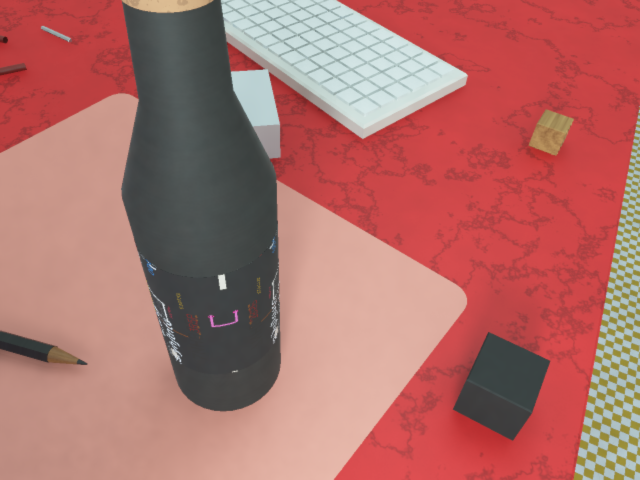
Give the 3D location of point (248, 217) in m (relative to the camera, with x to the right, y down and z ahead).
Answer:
(-0.026, -0.008, 0.211)

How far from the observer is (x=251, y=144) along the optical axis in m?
0.21

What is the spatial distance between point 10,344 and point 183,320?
137 millimetres

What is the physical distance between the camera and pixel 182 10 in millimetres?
160

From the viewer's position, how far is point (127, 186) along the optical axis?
21.0cm

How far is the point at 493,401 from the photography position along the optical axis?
0.29 meters

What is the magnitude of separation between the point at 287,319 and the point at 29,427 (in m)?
0.15

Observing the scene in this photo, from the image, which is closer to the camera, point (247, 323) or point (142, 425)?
point (247, 323)

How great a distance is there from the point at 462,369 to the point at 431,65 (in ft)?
1.00

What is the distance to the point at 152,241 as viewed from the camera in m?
0.21

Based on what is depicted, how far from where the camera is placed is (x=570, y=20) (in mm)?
625

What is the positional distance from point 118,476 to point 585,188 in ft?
1.23

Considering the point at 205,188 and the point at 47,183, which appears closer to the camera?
the point at 205,188

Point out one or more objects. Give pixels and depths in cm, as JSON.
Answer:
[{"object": "keyboard", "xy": [339, 60], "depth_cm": 52.4}]

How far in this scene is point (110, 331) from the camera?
0.34m

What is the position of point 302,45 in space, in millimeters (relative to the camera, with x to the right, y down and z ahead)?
(-16, -181, 535)

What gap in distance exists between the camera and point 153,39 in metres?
0.17

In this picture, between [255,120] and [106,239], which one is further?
[255,120]
